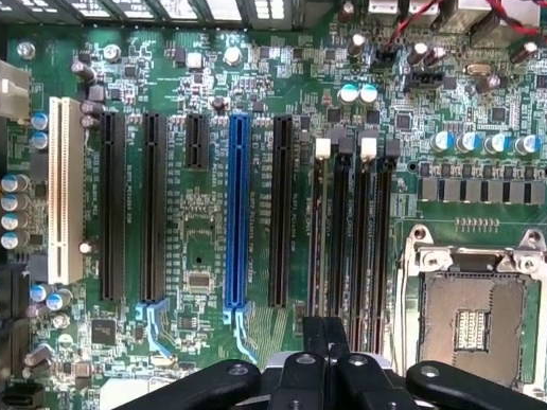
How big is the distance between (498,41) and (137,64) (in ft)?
0.562

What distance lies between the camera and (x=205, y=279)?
0.207 metres

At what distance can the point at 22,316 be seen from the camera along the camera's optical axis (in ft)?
0.663

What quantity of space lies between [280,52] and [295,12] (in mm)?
23

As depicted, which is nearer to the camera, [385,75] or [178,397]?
[178,397]

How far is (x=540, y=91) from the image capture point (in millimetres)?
196

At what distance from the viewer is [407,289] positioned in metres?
0.200

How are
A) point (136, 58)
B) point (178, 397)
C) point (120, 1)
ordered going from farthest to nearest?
point (136, 58)
point (120, 1)
point (178, 397)

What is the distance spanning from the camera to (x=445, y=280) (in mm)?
199

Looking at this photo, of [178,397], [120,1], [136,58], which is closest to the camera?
[178,397]

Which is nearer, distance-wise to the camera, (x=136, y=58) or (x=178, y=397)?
(x=178, y=397)

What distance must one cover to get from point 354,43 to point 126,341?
18.0 centimetres

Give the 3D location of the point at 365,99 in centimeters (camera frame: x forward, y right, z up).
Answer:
(19.1, 4.2, 4.9)

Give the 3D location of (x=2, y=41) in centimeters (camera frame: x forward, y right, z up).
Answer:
(20.7, -13.1, 7.9)

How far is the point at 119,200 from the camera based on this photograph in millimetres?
202

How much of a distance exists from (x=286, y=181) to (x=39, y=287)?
12.8cm

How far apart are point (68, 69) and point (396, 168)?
166 mm

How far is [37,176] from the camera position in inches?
8.02

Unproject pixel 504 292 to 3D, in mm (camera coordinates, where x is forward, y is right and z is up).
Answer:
(197, 112, -43)

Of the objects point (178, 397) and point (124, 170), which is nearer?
point (178, 397)

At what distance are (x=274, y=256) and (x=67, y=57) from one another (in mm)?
139

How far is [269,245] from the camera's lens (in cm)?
20.3

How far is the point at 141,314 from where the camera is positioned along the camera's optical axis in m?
0.192
